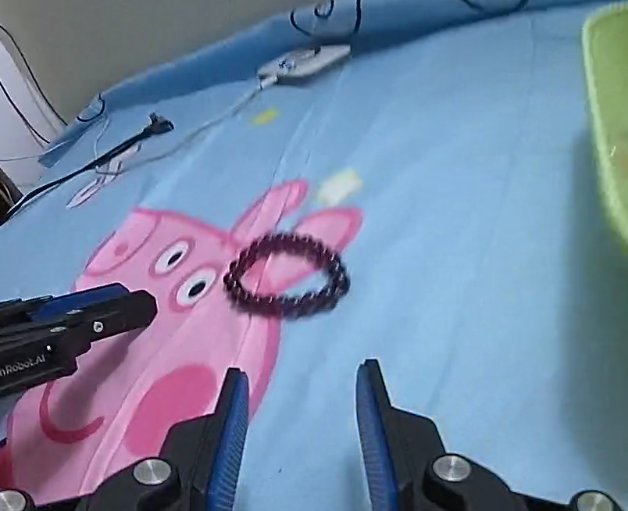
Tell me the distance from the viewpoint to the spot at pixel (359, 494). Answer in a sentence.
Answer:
In camera coordinates, the spot at pixel (359, 494) has a depth of 0.128m.
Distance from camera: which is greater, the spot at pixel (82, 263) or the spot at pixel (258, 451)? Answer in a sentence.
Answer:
Looking at the spot at pixel (82, 263) and the spot at pixel (258, 451), the one further back is the spot at pixel (82, 263).
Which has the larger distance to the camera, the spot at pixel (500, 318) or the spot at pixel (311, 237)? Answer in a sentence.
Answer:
Between the spot at pixel (500, 318) and the spot at pixel (311, 237), the greater distance from the camera belongs to the spot at pixel (311, 237).
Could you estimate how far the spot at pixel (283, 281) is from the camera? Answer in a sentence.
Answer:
The estimated depth of the spot at pixel (283, 281) from the camera is 0.213m.
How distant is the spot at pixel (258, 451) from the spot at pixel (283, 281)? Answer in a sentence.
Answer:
Between the spot at pixel (283, 281) and the spot at pixel (258, 451), the distance is 0.081m.
